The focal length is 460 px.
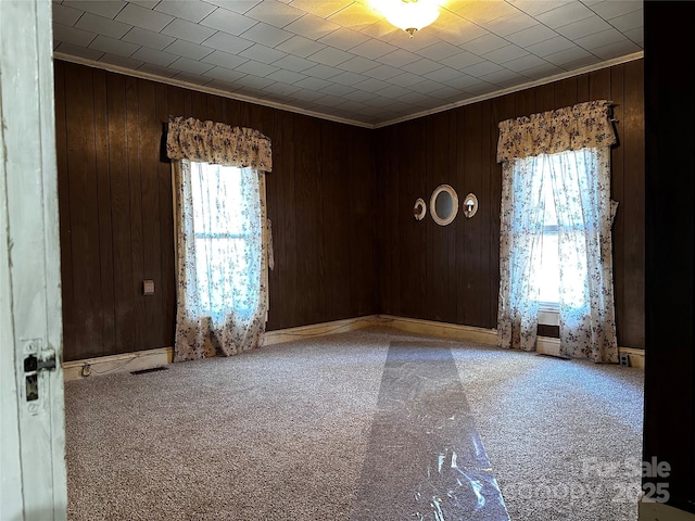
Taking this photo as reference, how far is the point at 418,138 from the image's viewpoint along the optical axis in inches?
224

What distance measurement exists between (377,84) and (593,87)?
6.59ft

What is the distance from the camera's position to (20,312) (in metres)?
0.67

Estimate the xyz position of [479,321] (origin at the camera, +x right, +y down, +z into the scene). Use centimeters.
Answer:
(148, 69, 511)

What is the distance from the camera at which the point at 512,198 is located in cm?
469

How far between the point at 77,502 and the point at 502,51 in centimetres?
416

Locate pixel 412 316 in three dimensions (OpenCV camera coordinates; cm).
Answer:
(83, 72, 587)

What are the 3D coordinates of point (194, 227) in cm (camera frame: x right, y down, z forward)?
(-149, -32, 445)

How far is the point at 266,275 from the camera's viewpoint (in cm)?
504

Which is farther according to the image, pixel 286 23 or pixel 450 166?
pixel 450 166

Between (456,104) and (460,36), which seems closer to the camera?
(460,36)

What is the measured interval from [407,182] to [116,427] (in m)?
4.27

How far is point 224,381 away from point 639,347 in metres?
3.54

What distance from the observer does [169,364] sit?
429 centimetres

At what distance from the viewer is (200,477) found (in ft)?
7.06

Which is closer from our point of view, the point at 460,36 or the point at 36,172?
the point at 36,172

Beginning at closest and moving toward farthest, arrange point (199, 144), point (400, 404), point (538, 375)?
point (400, 404) < point (538, 375) < point (199, 144)

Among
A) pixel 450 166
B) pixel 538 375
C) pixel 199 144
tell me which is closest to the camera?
pixel 538 375

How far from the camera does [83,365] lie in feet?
12.6

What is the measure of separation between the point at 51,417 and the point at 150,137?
4.08 meters

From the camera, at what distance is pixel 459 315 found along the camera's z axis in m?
5.30

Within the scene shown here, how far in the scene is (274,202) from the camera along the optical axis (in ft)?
17.1

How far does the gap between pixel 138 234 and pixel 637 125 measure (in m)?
4.52
